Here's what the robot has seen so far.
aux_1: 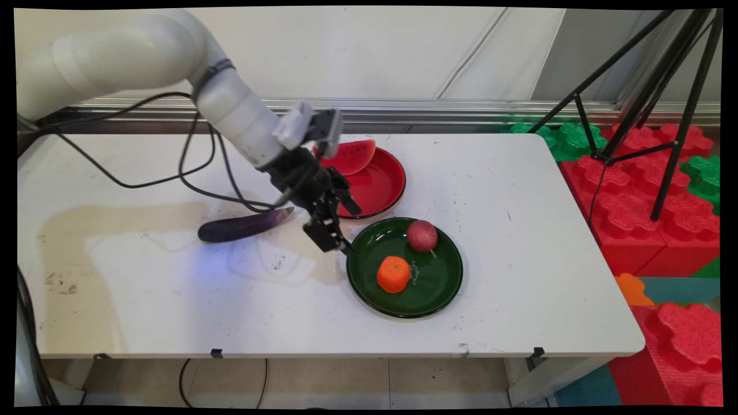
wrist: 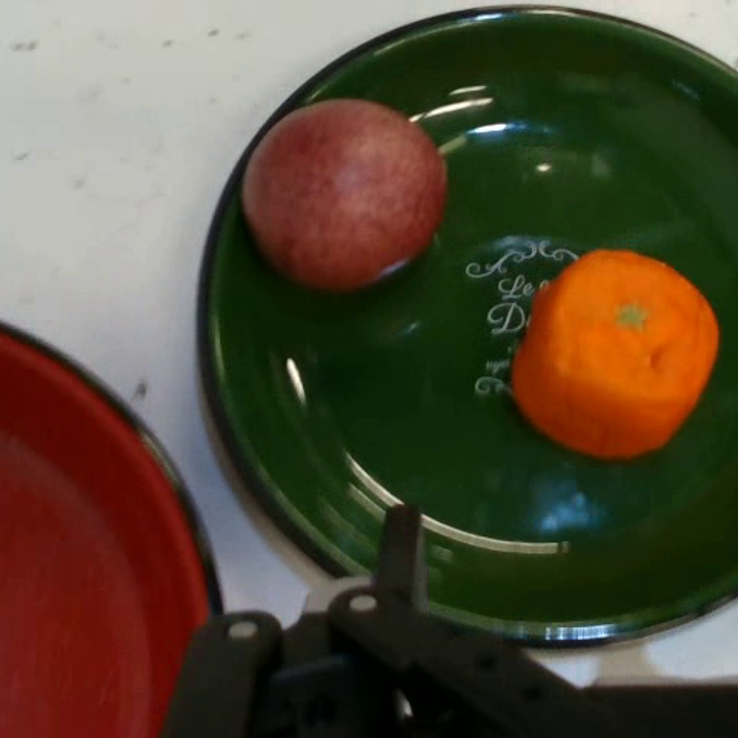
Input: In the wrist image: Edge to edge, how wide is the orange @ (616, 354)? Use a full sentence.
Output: Side to side, the width of the orange @ (616, 354) is about 5.9cm.
